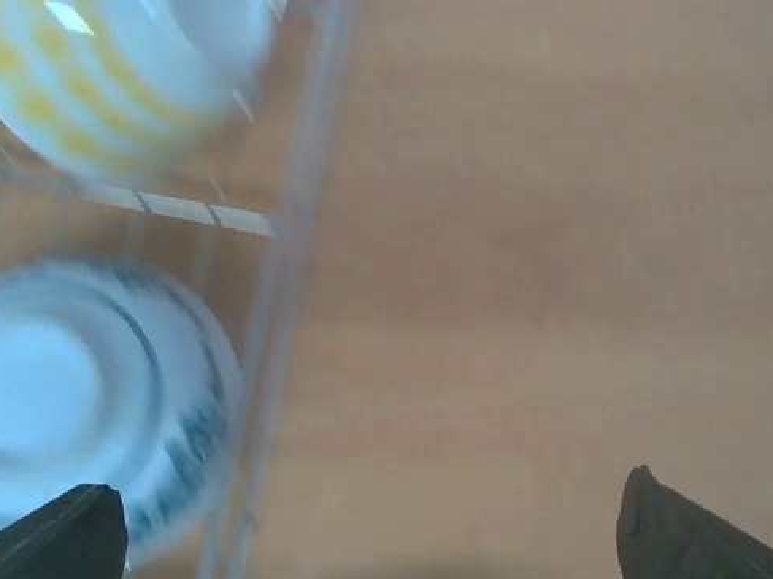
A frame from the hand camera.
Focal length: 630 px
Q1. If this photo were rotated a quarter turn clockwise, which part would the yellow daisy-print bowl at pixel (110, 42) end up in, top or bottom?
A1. top

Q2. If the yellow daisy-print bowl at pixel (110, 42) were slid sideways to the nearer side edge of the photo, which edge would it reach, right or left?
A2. left

